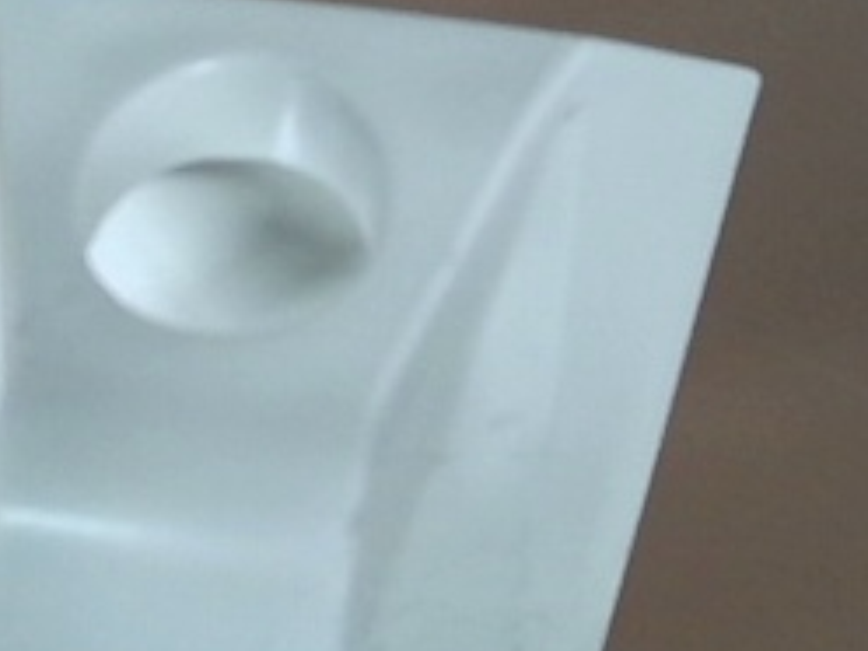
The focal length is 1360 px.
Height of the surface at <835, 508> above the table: 0 millimeters.
